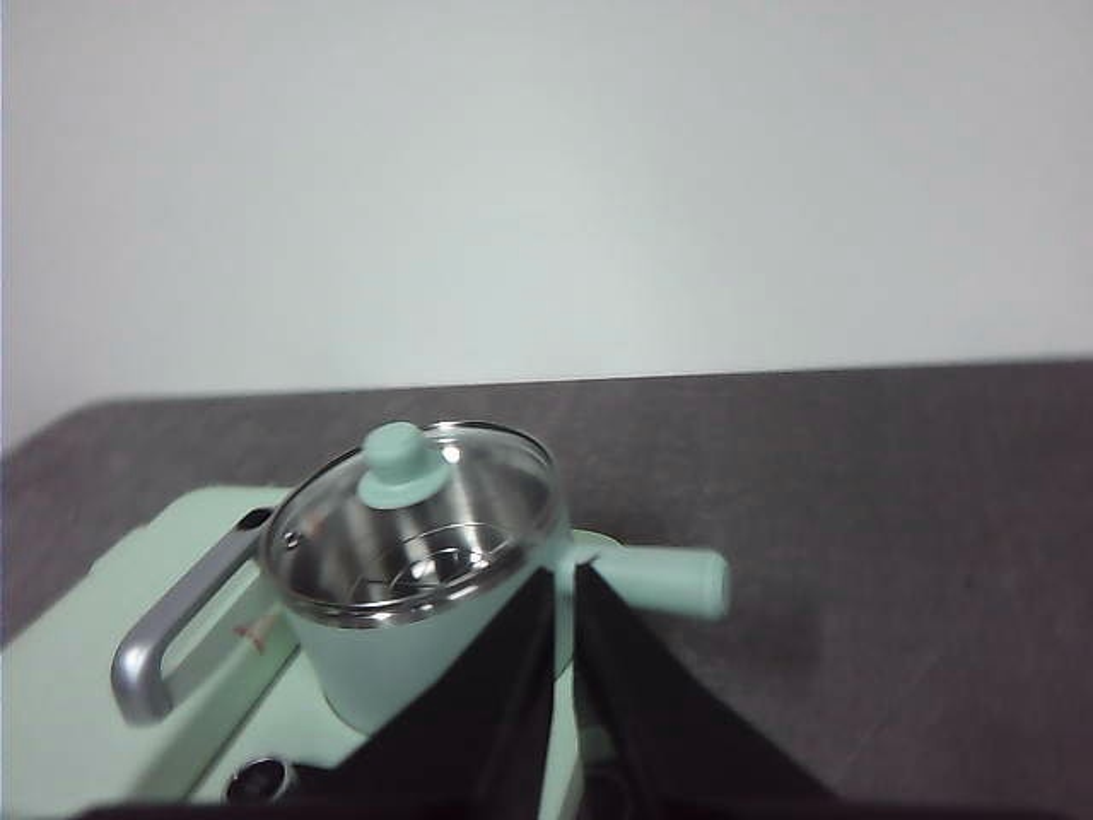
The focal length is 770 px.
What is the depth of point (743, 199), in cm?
69.2
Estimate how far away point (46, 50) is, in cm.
77.9
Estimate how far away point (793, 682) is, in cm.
43.9
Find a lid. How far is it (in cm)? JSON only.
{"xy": [415, 521], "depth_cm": 45.9}
